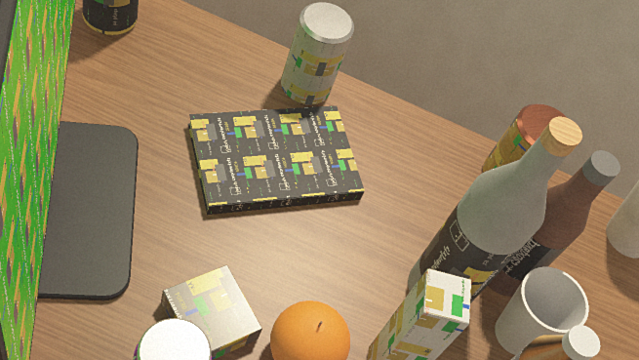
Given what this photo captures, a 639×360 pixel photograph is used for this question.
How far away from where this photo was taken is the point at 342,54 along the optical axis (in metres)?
0.974

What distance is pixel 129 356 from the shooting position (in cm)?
80.3

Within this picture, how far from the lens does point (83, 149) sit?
2.989ft

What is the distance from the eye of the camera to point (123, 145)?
0.927 metres

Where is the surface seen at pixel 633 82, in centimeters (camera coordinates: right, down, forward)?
(52.4, -16.3, 136.9)

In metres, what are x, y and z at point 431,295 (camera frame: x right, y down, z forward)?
(0.098, 0.100, 0.709)

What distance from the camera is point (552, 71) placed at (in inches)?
55.51

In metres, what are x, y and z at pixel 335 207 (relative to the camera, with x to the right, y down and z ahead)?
(0.018, 0.032, 0.961)

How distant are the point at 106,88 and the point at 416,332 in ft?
1.609

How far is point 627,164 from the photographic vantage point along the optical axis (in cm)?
150.8

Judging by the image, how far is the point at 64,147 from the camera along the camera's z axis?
35.69 inches

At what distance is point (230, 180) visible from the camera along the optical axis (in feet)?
3.034

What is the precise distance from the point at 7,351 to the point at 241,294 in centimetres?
33.2

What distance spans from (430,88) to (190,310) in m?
0.854

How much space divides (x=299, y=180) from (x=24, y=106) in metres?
0.452

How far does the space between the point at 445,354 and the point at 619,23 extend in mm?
685

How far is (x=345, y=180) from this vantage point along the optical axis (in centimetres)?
96.3
